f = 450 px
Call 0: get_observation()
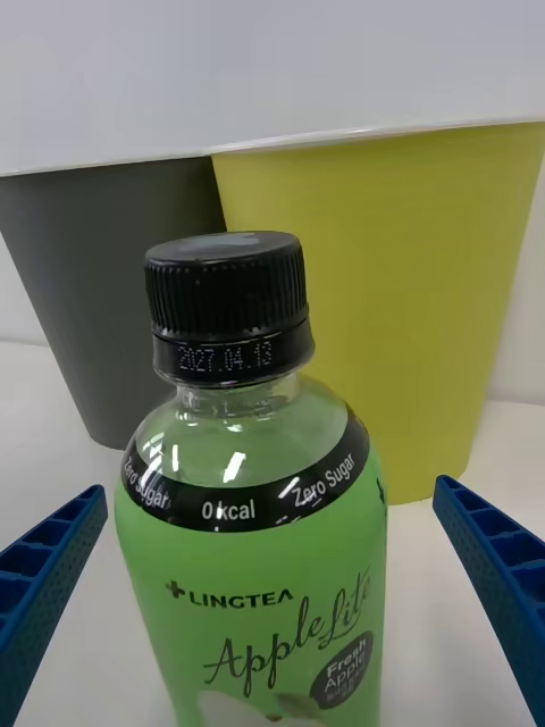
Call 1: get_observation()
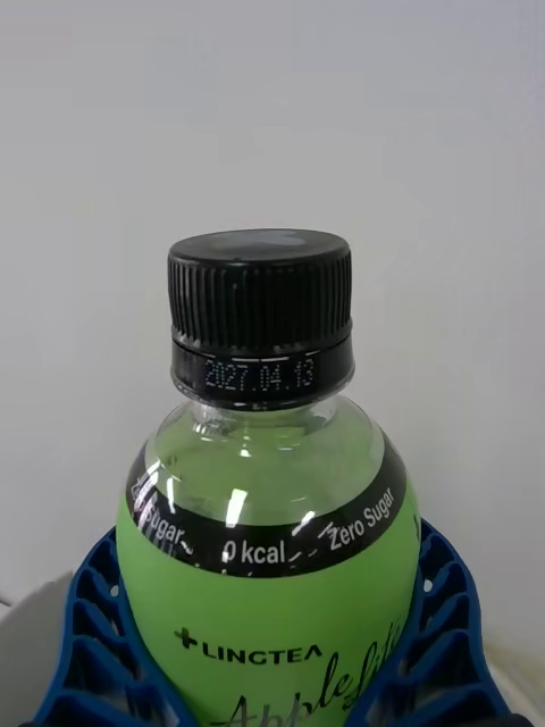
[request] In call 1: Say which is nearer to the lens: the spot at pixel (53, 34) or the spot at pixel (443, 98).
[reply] The spot at pixel (443, 98)
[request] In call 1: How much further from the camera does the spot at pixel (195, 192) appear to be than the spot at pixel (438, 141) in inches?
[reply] 2.1 inches
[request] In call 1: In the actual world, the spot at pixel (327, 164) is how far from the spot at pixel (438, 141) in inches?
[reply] 2.2 inches
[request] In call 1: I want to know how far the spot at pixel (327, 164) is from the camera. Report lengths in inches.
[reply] 9.4 inches
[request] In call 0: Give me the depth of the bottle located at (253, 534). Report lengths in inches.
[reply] 4.0 inches
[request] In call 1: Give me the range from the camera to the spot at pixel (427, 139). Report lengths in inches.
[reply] 8.7 inches
